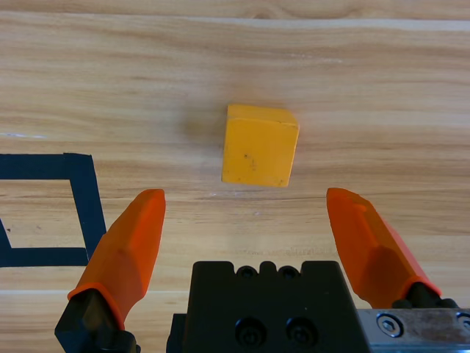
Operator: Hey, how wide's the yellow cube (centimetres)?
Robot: Approx. 4.0 centimetres
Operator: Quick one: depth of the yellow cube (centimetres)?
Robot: Approx. 16.0 centimetres
